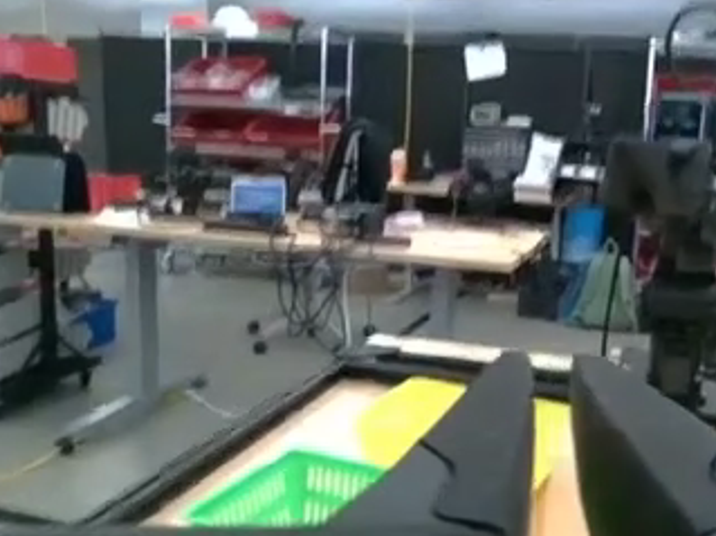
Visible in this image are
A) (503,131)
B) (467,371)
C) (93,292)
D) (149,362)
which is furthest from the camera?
(503,131)

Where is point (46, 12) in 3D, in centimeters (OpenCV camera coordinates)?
(-211.2, -177.2, 544.1)

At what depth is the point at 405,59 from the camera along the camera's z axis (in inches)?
196.86

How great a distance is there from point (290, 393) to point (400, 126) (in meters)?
4.466

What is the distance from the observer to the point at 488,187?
4137 mm

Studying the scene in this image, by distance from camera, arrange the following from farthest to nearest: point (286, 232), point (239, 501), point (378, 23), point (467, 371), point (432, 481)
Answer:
point (378, 23) > point (286, 232) > point (467, 371) > point (239, 501) > point (432, 481)

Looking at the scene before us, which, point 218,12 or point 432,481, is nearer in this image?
point 432,481

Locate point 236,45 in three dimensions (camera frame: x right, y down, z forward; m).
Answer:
(-0.842, -1.602, 5.449)

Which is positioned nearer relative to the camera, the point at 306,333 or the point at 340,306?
the point at 340,306

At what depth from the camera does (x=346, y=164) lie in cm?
360.5

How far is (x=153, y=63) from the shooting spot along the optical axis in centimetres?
541.0

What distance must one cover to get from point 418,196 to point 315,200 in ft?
4.482

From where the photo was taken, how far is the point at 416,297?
418.5 centimetres

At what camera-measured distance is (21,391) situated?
316.3cm

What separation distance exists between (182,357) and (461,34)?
282.1 cm

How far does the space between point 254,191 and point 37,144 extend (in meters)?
0.807

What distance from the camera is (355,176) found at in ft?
11.926

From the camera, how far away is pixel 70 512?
230.2cm

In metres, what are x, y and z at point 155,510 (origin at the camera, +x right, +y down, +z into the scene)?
(-0.142, 0.175, 0.557)

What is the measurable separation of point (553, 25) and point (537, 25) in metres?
0.107

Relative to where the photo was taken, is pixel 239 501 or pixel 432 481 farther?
pixel 239 501

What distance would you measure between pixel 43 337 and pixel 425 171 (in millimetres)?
2522

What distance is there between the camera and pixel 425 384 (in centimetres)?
65.5
